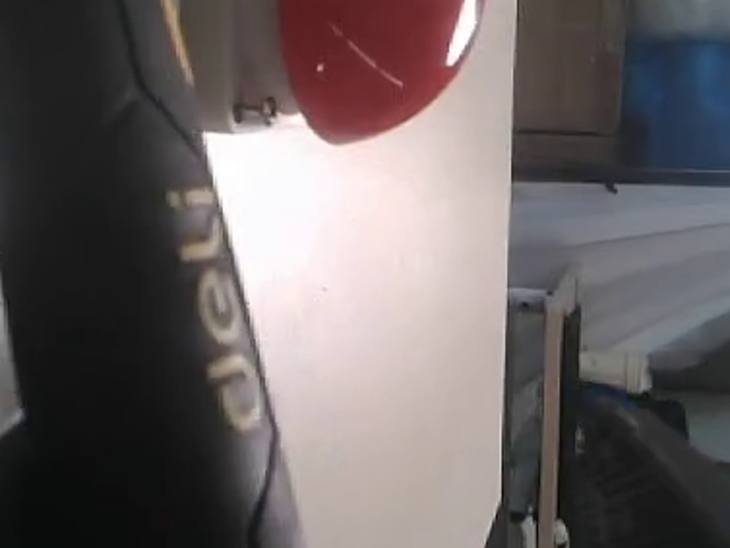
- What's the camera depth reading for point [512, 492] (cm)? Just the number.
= 179
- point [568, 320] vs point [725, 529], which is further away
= point [568, 320]
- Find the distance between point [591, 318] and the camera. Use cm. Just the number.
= 219
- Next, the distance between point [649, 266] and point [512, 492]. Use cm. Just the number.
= 66
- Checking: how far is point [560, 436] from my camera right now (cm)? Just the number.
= 169
